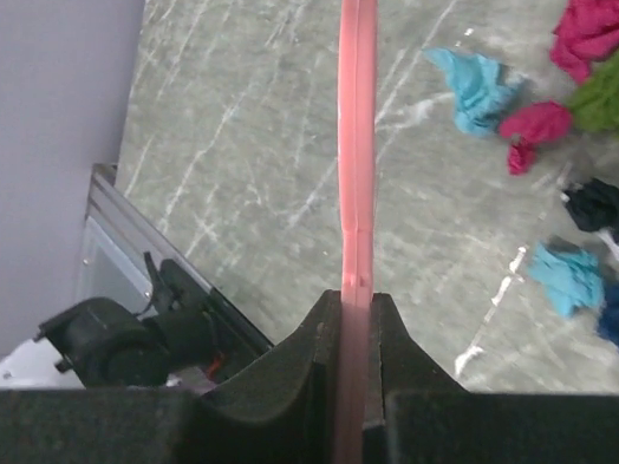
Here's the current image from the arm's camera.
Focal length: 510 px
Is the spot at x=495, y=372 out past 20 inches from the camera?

no

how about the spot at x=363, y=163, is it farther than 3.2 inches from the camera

yes

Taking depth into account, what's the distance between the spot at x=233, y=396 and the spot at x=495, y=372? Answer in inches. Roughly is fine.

They're about 12 inches apart.

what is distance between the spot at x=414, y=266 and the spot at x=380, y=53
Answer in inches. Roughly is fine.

About 6 inches, straight-line.

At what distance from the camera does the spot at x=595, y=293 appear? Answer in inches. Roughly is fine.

Its depth is about 11 inches.

